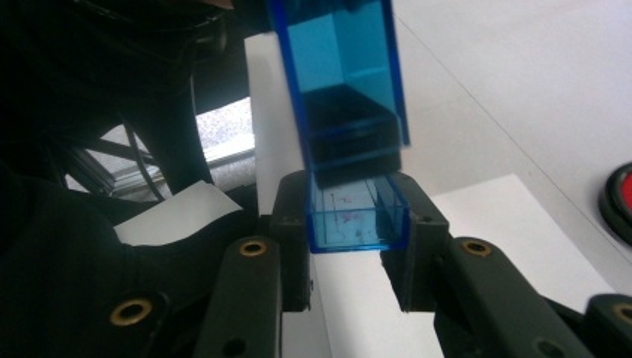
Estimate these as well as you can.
The distance from the camera to point column 506, row 18 is 34.6 centimeters.
Point column 467, row 225 sits 20.4 centimeters from the camera.
As for point column 528, row 33 and point column 133, row 69, the farther away is point column 528, row 33.
Between point column 100, row 297 and point column 112, row 85, the lens is nearest to point column 100, row 297.
Measured from the camera, point column 81, row 214 is 24.9 centimeters away.
